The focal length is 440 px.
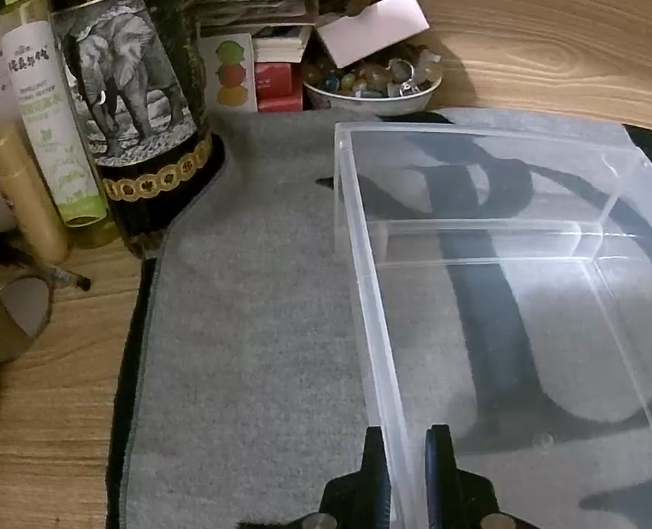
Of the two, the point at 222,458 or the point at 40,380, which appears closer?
the point at 222,458

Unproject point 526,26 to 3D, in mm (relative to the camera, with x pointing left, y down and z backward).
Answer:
(-172, -232, -337)

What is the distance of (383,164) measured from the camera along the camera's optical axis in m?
0.198

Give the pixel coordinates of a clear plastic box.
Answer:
(552,332)

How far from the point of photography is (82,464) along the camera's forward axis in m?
0.174

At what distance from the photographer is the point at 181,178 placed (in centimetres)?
22.3

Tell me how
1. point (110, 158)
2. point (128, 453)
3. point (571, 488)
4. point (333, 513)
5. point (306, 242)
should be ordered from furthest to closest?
point (306, 242)
point (110, 158)
point (128, 453)
point (571, 488)
point (333, 513)

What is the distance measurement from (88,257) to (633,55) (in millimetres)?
525

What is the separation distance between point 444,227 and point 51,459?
243mm

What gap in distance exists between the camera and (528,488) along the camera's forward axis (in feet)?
0.491

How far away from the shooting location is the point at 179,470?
16.4 cm

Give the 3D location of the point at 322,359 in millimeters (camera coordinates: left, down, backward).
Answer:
(2, 43, -198)

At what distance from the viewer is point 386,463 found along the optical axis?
93 mm

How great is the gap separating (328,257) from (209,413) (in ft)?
0.338

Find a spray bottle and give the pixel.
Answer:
(40, 76)

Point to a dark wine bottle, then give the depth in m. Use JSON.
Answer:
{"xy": [125, 47], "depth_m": 0.161}

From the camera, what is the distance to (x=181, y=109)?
0.660 ft

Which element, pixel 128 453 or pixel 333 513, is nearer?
pixel 333 513

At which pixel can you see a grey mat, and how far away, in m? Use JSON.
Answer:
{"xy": [237, 332], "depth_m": 0.209}

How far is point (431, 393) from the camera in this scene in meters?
0.182

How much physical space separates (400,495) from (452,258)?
16.4 centimetres
